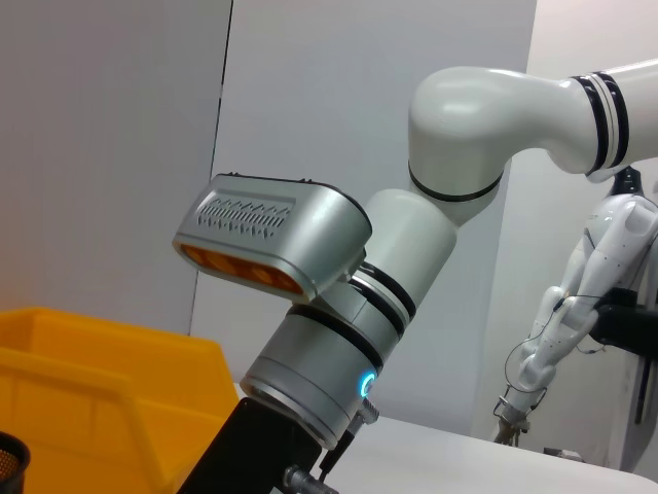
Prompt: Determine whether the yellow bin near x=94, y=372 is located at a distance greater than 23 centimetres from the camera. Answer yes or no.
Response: yes

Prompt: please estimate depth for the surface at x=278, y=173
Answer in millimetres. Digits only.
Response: 860

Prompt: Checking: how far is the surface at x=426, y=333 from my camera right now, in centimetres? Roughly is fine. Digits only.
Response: 81

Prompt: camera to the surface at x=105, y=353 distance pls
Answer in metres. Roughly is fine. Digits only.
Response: 0.55

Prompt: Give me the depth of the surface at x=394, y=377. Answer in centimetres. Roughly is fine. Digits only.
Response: 82

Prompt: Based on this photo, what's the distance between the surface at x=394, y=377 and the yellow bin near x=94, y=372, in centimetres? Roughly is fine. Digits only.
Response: 49

